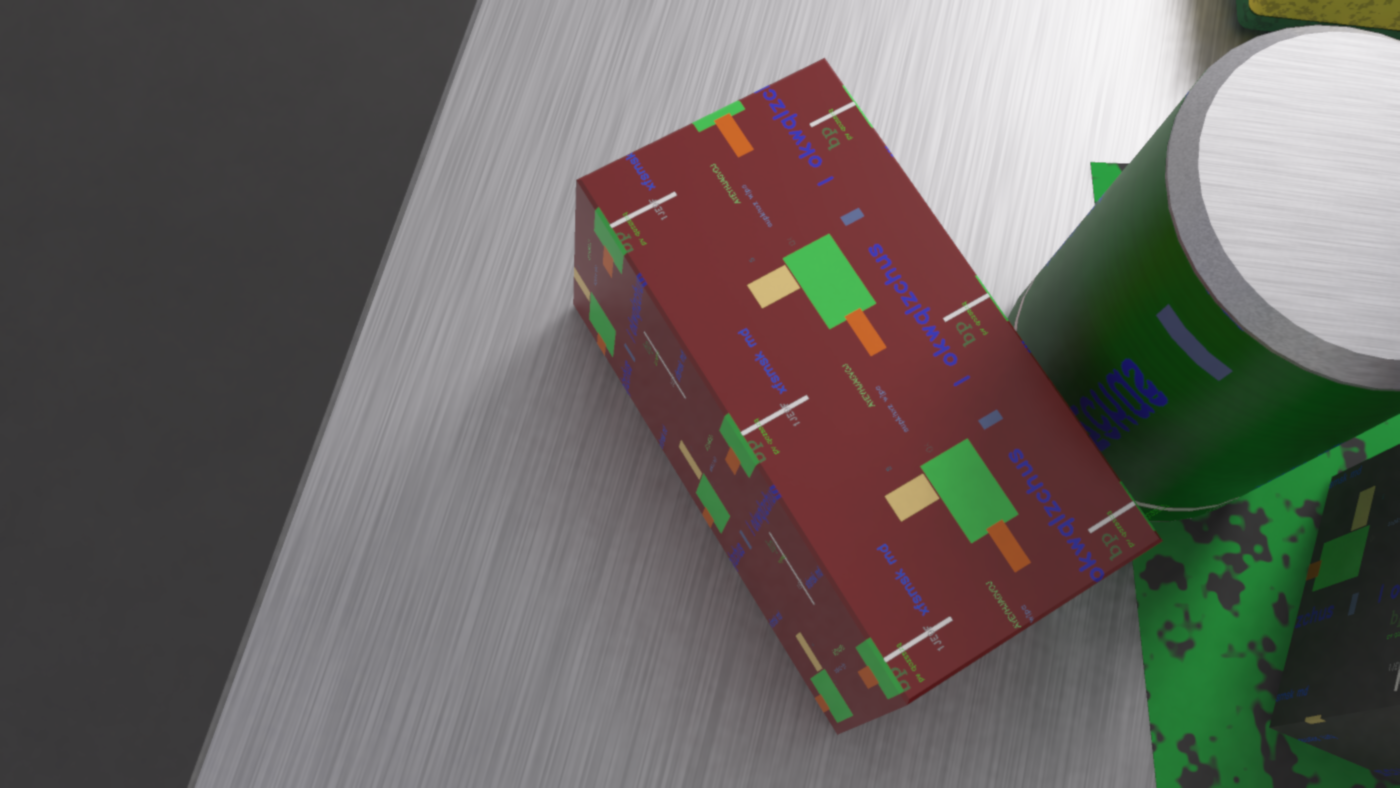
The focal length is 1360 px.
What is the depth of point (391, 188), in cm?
119.3
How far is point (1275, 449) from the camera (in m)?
0.275
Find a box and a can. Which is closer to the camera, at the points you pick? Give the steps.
Box: at (842, 395), depth: about 26.9 cm
Can: at (1237, 276), depth: about 23.9 cm
Compare the depths: 23.9 < 26.9
Closer: can
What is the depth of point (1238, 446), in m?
0.276
